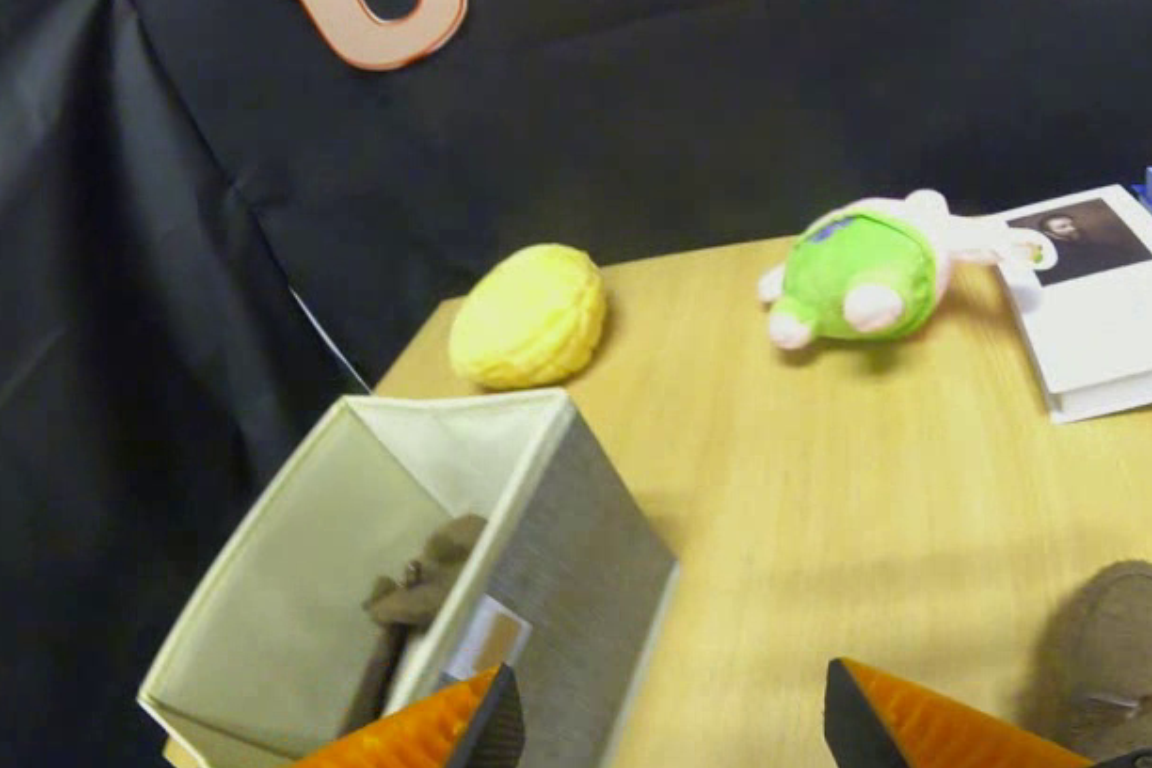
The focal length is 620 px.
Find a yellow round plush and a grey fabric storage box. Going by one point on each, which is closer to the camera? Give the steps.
Yellow round plush: pixel (528, 317), depth: about 52.7 cm
Grey fabric storage box: pixel (575, 546), depth: about 26.2 cm
Depths: 26.2 < 52.7
Answer: grey fabric storage box
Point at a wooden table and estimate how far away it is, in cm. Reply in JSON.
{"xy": [876, 509], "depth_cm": 36.5}
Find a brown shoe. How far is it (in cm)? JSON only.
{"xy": [415, 603], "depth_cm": 36.2}
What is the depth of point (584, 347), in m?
0.565
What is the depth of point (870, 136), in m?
0.598
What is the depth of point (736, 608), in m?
0.345
